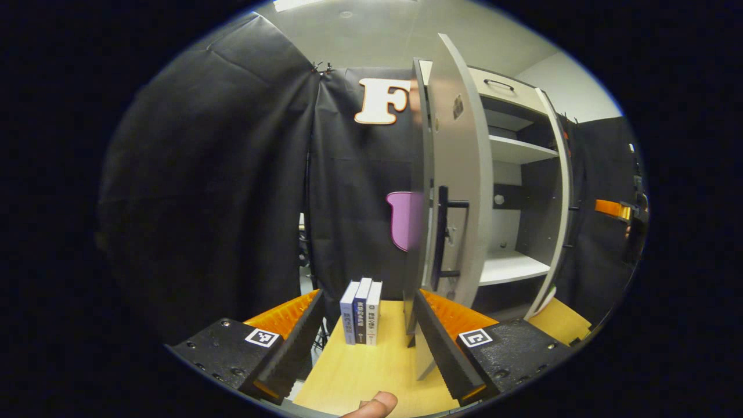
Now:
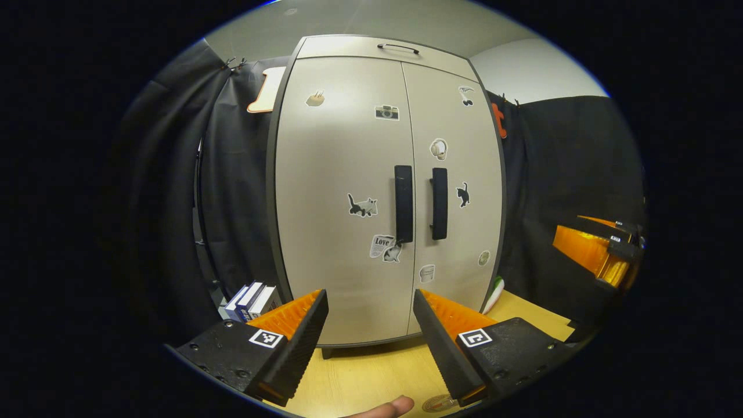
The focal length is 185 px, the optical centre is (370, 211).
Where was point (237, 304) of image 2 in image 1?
[355, 297]
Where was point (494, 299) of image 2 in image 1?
[544, 304]
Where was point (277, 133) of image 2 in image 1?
[432, 158]
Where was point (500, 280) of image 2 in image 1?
[553, 288]
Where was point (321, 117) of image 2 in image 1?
hidden
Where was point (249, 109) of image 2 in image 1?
[357, 119]
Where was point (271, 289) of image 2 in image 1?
[379, 284]
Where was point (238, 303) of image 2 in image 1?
[355, 296]
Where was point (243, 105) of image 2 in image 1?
[346, 114]
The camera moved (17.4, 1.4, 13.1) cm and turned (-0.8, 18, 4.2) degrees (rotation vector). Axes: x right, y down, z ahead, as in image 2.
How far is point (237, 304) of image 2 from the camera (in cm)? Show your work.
Same point in image 1: (355, 297)
Lens distortion: too large to triangulate
Depth ~ 33.8 cm
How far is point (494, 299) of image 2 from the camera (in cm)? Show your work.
Same point in image 1: (544, 304)
Lens distortion: too large to triangulate
Depth ~ 54.0 cm
